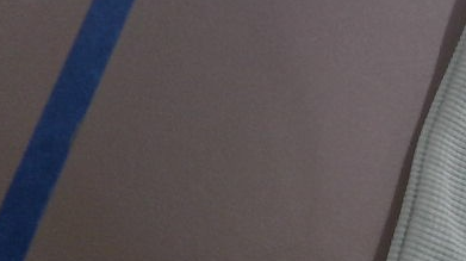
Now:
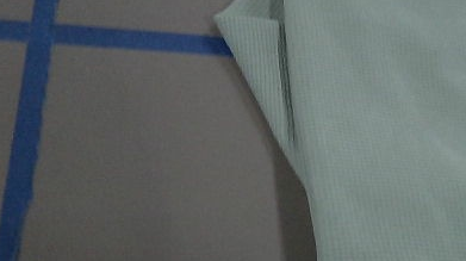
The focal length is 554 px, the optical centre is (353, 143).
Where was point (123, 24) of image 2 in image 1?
out of view
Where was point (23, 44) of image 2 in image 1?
out of view
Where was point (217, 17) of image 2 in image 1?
out of view
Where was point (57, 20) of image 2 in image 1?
out of view
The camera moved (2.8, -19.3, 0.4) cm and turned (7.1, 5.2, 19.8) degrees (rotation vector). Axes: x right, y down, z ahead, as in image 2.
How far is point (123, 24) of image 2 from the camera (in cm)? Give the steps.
In image 1: out of view, so can't triangulate
Estimated depth ≈ 24.5 cm
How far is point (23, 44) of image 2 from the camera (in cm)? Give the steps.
In image 1: out of view, so can't triangulate
Estimated depth ≈ 23.0 cm
